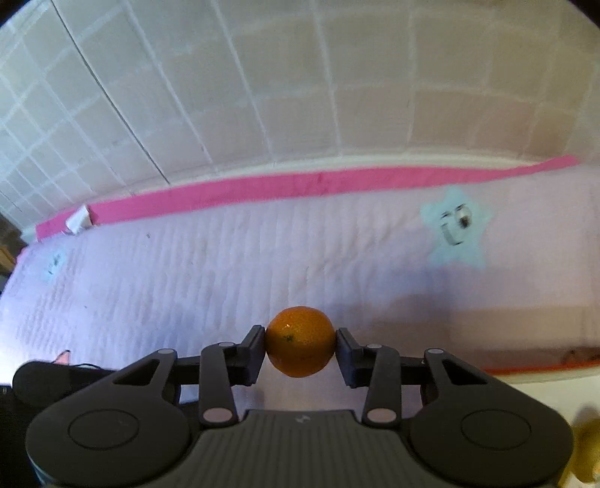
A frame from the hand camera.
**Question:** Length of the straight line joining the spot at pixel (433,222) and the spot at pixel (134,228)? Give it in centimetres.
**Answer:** 35.6 cm

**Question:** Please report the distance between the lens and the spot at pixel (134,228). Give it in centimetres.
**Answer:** The camera is 32.2 cm from the spot at pixel (134,228).

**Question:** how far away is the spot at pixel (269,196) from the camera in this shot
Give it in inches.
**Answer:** I'd estimate 11.6 in.

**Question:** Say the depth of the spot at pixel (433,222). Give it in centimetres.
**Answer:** Depth: 24.0 cm.

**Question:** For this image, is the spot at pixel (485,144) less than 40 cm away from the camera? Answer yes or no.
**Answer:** Yes.

